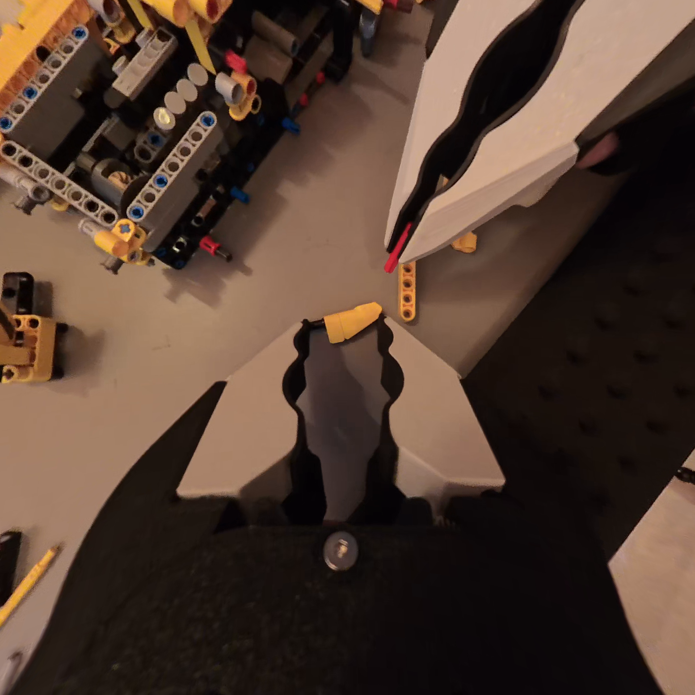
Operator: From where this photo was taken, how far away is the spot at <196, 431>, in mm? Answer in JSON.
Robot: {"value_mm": 76}
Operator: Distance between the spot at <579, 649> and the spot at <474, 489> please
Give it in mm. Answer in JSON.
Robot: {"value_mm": 26}
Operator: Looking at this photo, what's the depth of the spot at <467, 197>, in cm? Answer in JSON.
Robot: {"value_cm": 10.1}
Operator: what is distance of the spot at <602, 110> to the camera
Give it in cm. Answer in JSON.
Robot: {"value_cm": 7.8}
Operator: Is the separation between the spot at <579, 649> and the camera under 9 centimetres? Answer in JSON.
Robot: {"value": true}
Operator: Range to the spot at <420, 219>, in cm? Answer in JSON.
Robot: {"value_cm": 11.1}
